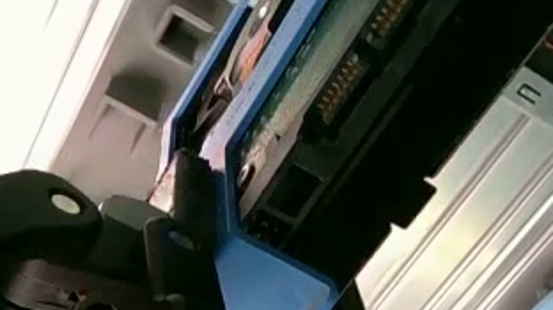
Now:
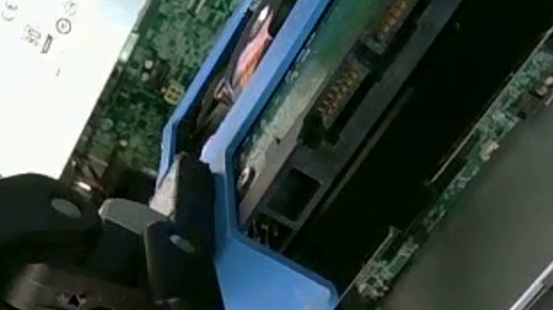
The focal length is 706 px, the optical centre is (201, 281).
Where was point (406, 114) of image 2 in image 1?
moved
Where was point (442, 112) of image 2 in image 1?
moved
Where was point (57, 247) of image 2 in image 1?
on the gripper
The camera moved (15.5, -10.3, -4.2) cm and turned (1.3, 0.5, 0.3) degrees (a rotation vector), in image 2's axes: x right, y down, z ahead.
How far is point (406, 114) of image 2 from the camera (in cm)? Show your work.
Match in image 1: it moved, so can't triangulate
Depth by eye ≈ 13.1 cm
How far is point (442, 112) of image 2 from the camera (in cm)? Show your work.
Match in image 1: it moved, so can't triangulate
Depth by eye ≈ 13.0 cm
